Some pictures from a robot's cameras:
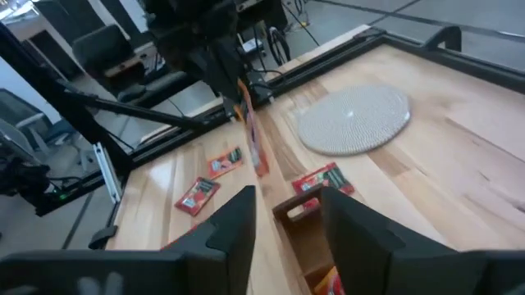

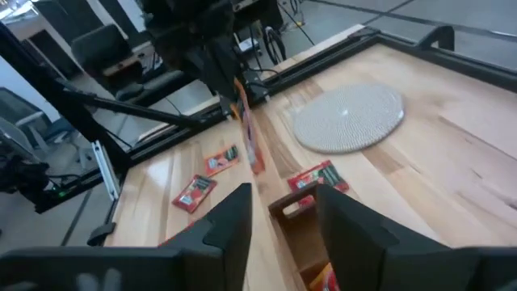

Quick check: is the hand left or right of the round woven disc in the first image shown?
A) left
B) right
A
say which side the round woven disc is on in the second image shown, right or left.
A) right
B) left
A
